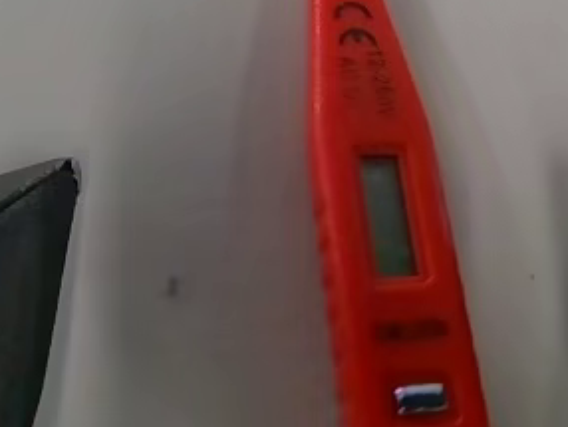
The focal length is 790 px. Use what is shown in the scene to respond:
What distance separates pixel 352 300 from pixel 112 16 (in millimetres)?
51

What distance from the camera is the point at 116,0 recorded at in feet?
0.35

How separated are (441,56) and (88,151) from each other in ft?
0.17

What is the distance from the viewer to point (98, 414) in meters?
0.10

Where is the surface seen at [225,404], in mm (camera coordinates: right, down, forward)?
(-7, 23, 97)

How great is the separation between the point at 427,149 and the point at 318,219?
0.053 feet

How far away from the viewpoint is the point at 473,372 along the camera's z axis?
0.298ft

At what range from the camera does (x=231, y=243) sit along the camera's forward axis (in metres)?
0.10

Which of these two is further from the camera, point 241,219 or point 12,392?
point 241,219

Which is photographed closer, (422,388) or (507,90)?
(422,388)

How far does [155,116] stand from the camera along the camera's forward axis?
4.11 inches

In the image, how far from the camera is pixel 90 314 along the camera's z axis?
98 mm

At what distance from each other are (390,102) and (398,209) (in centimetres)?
1.4

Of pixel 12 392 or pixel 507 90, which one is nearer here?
pixel 12 392

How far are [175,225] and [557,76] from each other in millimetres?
60

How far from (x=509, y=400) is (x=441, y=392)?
0.67 inches

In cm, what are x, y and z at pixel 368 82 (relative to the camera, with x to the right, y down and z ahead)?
(1.1, -1.7, 9.9)

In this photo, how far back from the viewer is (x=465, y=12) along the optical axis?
115 millimetres

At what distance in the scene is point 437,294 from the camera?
9.3cm

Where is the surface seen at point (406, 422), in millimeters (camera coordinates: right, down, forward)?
(13, 23, 89)

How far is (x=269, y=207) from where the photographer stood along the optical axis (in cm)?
10.4
